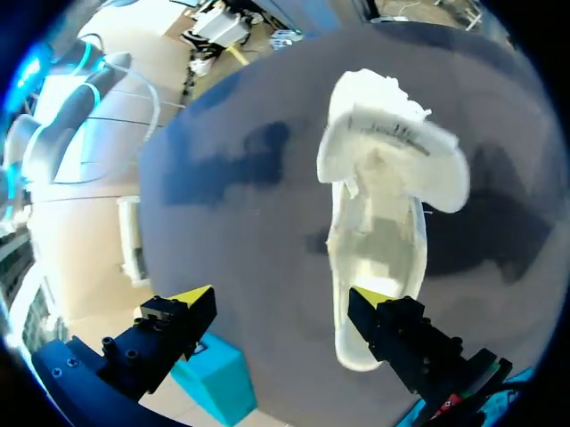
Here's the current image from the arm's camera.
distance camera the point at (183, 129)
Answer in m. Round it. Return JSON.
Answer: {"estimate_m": 0.42}
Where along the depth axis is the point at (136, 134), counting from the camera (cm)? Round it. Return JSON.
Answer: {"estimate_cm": 138}
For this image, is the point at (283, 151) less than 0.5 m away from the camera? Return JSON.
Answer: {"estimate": true}
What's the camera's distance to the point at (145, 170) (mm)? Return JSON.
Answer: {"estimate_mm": 614}
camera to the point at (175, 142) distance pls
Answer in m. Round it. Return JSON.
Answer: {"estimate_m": 0.44}
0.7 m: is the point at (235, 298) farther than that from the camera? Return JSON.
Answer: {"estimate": false}
